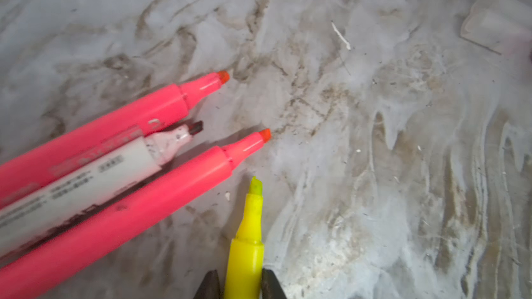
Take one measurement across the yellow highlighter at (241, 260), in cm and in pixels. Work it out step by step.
True size: about 1.5 cm
Edges: (228, 259), (262, 263)
Size in pixels = sqrt((262 - 228)^2 + (263 - 259)^2) = 34 px
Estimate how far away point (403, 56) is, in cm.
13.4
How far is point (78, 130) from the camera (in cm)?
8.7
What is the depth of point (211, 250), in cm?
10.0
